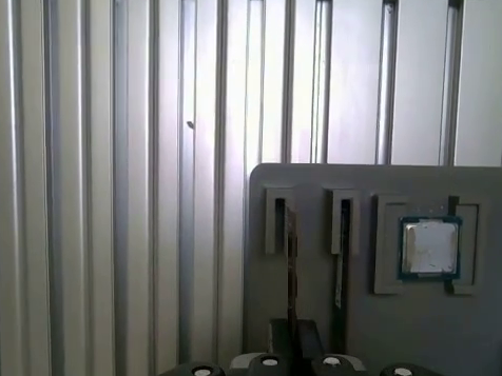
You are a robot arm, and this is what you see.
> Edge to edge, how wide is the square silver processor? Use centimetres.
3.3 cm
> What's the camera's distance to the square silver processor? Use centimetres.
23.8 cm
